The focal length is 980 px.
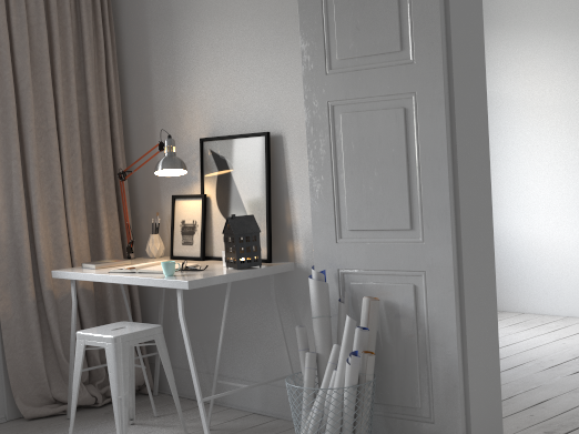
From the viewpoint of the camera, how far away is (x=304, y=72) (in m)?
4.27

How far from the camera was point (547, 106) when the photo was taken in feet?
23.1

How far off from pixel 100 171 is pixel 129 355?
107 centimetres

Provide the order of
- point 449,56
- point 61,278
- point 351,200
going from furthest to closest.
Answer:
point 61,278 → point 351,200 → point 449,56

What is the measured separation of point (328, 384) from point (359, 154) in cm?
96

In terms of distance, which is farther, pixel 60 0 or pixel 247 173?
pixel 60 0

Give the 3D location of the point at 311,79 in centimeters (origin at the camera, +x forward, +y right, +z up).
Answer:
(425, 9, 59)

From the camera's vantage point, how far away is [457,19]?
3945mm

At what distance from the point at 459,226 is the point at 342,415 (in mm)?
890

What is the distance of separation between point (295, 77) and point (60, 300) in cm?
173

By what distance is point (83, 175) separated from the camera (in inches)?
209

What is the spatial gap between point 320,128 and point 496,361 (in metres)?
1.22

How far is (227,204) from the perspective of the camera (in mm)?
4830

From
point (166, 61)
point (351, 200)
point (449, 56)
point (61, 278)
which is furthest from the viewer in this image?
point (166, 61)

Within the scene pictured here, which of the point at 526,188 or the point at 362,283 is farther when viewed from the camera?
the point at 526,188

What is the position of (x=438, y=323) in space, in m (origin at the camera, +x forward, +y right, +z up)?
(4.00, 0.60, -0.43)

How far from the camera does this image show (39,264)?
498 cm

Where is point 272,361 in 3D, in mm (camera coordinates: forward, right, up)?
(4807, -85, -706)

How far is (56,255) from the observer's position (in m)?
5.10

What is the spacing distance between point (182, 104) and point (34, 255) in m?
1.10

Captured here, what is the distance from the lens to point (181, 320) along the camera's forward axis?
4.25 meters

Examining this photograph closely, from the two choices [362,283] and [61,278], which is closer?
[362,283]

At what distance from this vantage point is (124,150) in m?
5.50
